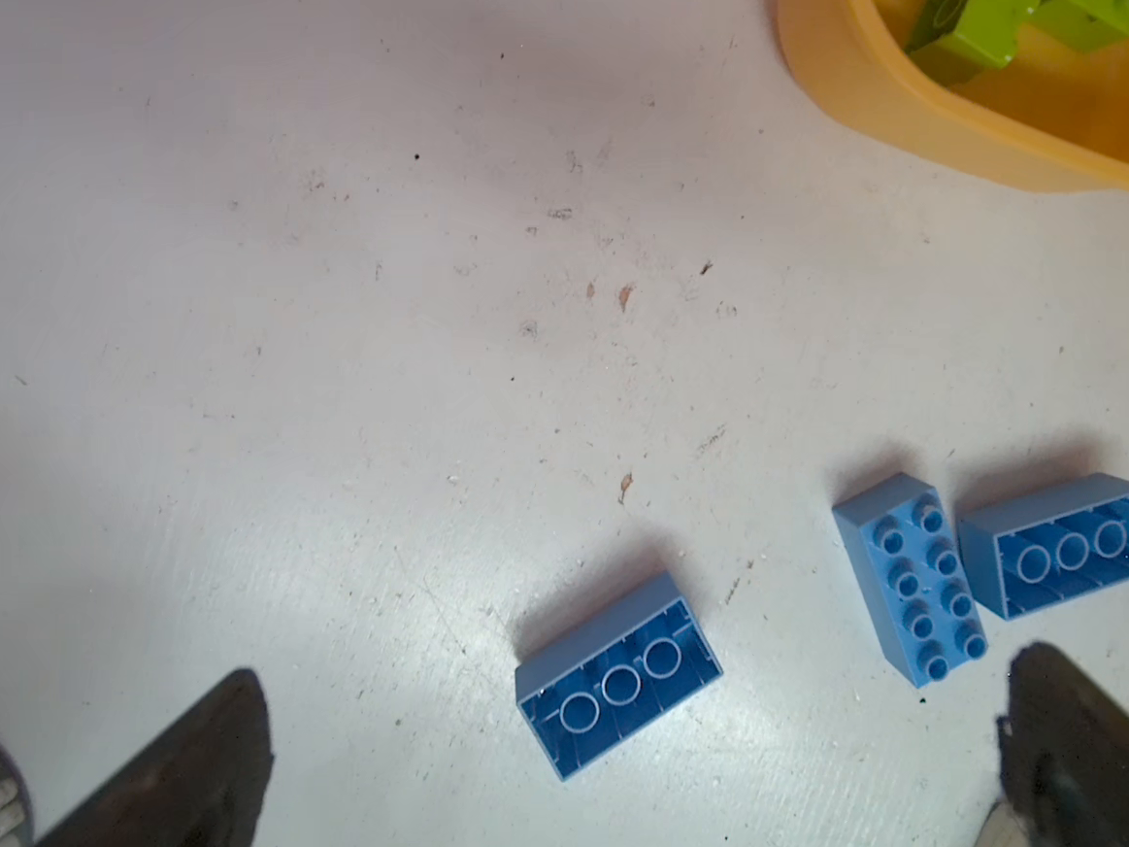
* **depth of the blue brick at column 1059, row 543:** 9.3 inches
* **camera-to-blue lego at column 891, row 524 distance:** 9.0 inches
* **estimated width of the blue lego at column 891, row 524:** 1.4 inches
